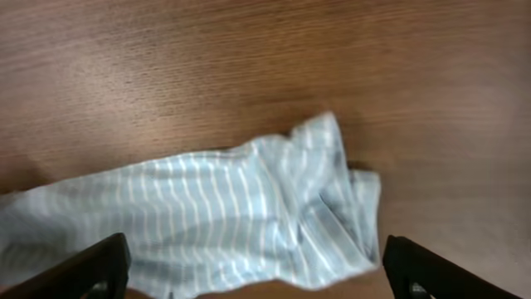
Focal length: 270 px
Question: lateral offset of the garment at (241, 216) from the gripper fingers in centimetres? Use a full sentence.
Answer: The lateral offset of the garment at (241, 216) from the gripper fingertips is 1.6 centimeters to the left.

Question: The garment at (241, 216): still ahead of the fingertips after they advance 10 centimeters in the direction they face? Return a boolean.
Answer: false

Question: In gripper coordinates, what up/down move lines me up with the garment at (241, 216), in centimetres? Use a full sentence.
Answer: The TCP, moving up or down in gripper coordinates to center on the garment at (241, 216), needs to go 5.4 centimeters down.

